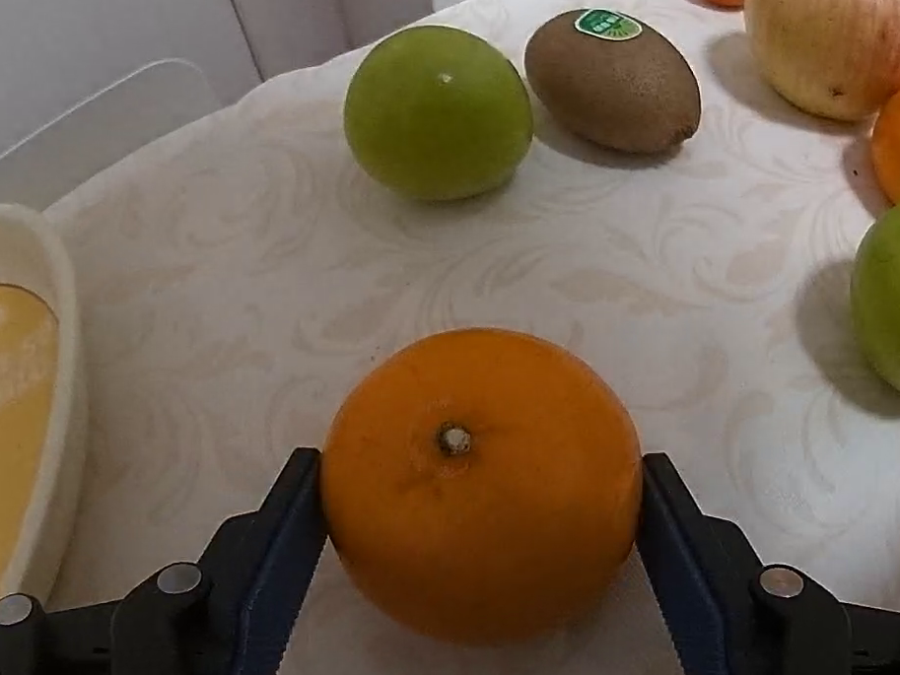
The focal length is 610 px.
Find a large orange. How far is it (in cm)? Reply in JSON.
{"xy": [483, 482], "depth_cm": 8.7}
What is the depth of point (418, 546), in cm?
8.6
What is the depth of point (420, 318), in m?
0.16
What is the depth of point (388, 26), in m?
0.89
